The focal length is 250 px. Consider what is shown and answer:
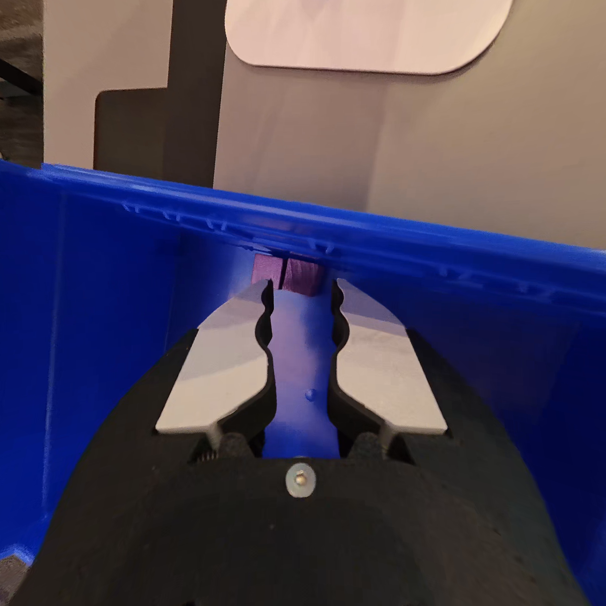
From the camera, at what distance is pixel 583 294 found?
0.072 meters

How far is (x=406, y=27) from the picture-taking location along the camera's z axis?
14.4 cm

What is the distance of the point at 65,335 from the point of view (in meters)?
0.146

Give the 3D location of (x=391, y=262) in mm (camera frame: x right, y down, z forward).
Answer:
(34, -16, 98)

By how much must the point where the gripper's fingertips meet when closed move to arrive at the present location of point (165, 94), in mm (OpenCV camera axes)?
(-105, -149, 51)

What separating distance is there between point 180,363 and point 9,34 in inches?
93.77

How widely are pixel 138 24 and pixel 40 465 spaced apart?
0.314 meters

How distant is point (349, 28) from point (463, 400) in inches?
8.17

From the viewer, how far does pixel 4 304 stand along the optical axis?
120 millimetres

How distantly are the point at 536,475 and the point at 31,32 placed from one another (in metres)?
2.370

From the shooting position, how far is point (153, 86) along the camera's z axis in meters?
0.196

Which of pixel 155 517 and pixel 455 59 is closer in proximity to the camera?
pixel 155 517

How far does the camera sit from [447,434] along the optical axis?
61 millimetres

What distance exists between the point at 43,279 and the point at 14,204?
0.118 ft

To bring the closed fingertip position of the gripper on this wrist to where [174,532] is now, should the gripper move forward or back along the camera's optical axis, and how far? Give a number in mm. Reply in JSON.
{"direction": "back", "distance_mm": 100}

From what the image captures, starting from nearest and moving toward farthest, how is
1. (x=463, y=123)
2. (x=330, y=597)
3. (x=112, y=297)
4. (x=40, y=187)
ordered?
(x=330, y=597) → (x=40, y=187) → (x=463, y=123) → (x=112, y=297)

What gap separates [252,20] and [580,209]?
0.227m

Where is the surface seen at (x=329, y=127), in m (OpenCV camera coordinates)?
(0.017, -0.113, 0.164)

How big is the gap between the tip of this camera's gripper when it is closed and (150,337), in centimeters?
13.8

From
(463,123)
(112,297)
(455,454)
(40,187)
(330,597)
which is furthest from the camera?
(112,297)

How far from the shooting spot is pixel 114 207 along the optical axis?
0.151m

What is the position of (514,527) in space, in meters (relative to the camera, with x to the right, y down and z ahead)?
(0.038, 0.041, 0.046)

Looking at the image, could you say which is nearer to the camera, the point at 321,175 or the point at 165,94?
the point at 321,175

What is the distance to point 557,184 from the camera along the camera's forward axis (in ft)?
0.442

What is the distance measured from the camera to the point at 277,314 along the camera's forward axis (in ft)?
0.609

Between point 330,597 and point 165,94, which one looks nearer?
point 330,597

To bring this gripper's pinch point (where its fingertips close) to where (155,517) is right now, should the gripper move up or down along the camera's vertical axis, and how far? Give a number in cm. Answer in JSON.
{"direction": "down", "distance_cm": 4.8}
